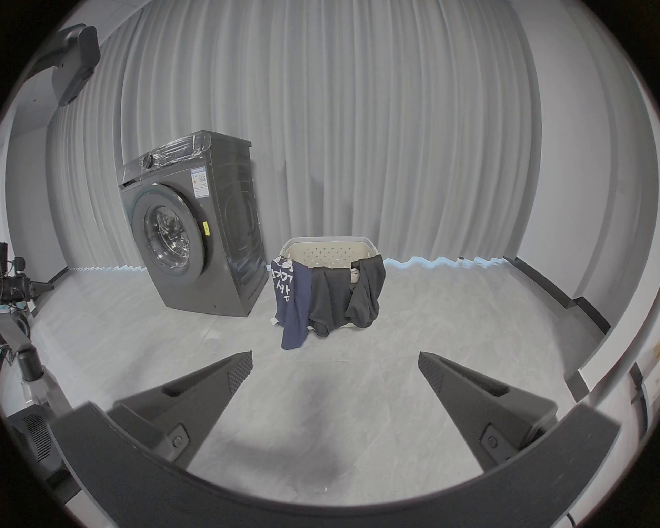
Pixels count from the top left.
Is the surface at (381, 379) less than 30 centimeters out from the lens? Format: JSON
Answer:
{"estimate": false}
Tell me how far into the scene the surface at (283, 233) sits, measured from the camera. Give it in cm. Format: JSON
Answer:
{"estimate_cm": 126}
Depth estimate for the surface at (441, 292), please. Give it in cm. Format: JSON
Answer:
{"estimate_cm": 101}
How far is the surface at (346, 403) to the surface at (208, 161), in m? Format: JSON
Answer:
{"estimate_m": 0.96}
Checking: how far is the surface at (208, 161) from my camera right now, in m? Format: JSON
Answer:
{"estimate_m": 0.51}
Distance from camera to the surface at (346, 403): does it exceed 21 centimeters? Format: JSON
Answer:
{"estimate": true}
